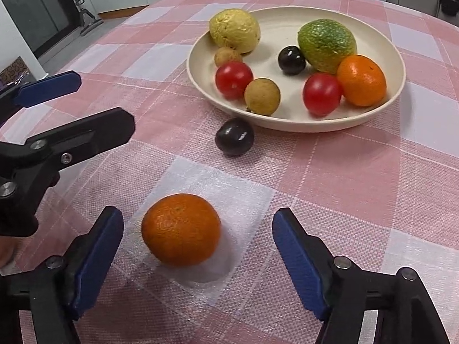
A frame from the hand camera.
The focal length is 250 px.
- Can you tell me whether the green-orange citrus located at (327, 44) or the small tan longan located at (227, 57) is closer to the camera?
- The green-orange citrus, by the look of it.
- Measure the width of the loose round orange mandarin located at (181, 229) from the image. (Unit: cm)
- It measures about 3.8cm.
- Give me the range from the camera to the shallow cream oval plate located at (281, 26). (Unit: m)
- I'd estimate 0.255m.
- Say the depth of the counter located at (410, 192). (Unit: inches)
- Approximately 4.4in.
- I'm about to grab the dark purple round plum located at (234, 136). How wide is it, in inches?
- 1.0in
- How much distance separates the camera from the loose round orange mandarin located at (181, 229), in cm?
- I'd say 11.1cm.
